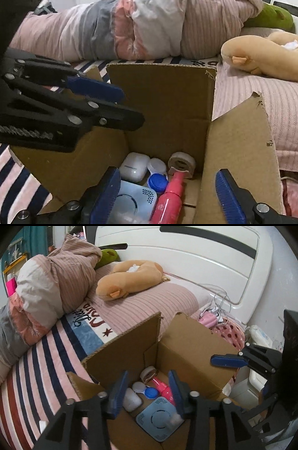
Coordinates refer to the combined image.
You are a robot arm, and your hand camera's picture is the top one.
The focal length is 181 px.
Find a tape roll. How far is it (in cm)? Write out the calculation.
Location: (182, 162)
Endpoints: (167, 161), (195, 167)
Apparent span = √((195 - 167)² + (167 - 161)²) = 29 px
True span ≈ 4.3 cm
Depth = focal length · true span / apparent span = 181 · 4.3 / 29 = 26.8 cm
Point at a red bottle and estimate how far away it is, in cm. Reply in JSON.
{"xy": [169, 206], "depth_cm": 21.1}
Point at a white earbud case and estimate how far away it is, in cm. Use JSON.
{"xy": [134, 163], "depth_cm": 27.6}
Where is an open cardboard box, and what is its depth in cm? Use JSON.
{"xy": [172, 100], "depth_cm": 21.1}
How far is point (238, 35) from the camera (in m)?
0.521
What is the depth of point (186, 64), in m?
0.617
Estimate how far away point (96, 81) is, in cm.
15.6
